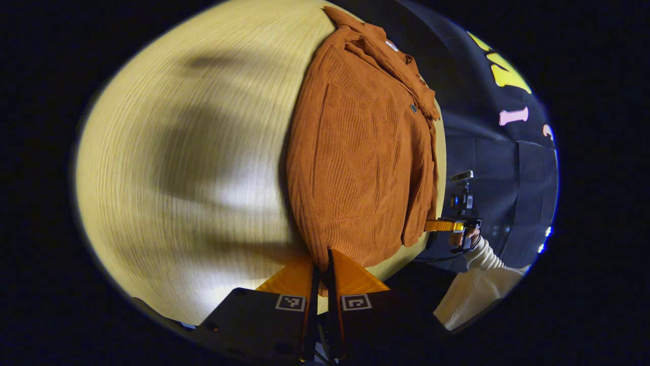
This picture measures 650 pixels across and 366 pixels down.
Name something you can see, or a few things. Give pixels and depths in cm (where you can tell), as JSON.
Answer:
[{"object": "dark round button", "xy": [413, 108]}, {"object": "collar", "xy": [385, 51]}, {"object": "pale wood-grain desk", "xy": [193, 168], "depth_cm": 7.8}, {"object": "rust-orange ribbed corduroy garment", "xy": [355, 162], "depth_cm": 15.6}]

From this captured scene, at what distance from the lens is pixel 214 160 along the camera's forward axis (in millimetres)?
86

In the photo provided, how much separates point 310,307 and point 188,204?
9.9 centimetres

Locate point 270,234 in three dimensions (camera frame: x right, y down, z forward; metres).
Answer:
(-0.041, 0.043, 0.117)

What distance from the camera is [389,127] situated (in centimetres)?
19.8

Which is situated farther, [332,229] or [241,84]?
[332,229]

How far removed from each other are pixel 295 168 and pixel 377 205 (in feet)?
0.39

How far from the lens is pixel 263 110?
102 mm

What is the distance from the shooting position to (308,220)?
0.385ft

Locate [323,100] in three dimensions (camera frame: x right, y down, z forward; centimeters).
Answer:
(0.0, -8.6, 12.7)

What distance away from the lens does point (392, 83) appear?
212 millimetres

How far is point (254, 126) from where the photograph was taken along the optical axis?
0.10 m

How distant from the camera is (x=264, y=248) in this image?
11.4 centimetres

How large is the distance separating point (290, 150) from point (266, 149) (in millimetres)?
18

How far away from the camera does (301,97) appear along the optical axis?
0.12 metres

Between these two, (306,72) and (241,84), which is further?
(306,72)

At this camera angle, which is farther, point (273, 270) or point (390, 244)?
point (390, 244)
